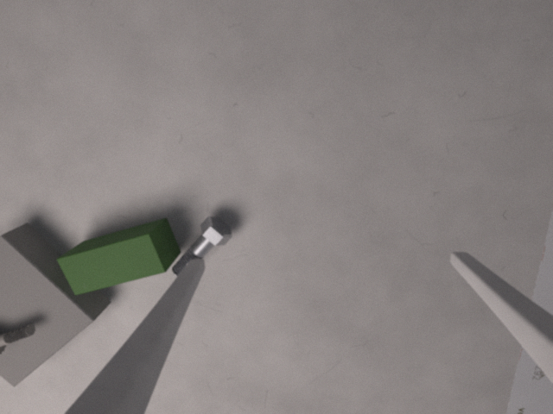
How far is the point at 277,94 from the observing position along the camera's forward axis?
229 millimetres

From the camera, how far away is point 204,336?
29.0 centimetres

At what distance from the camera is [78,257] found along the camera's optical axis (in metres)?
0.242

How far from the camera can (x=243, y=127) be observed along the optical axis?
0.237 m

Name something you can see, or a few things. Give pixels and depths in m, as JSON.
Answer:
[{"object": "box", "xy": [38, 303], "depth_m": 0.263}, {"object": "block", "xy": [120, 257], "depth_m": 0.239}, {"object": "bolt", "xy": [209, 237], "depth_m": 0.243}]

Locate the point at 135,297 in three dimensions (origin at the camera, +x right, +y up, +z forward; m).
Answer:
(-0.109, -0.069, 0.284)

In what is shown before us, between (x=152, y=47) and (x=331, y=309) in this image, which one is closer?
(x=152, y=47)

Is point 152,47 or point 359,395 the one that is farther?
point 359,395

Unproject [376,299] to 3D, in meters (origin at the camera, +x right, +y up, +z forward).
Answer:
(0.072, -0.067, 0.267)

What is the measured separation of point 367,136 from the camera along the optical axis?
0.763 ft

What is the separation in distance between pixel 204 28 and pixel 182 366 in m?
0.252

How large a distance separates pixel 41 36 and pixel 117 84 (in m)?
0.054

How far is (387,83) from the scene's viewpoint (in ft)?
0.728

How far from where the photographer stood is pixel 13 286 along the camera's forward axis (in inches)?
10.25

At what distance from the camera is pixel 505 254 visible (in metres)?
0.248

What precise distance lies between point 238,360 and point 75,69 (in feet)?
0.786

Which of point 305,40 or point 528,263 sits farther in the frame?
point 528,263
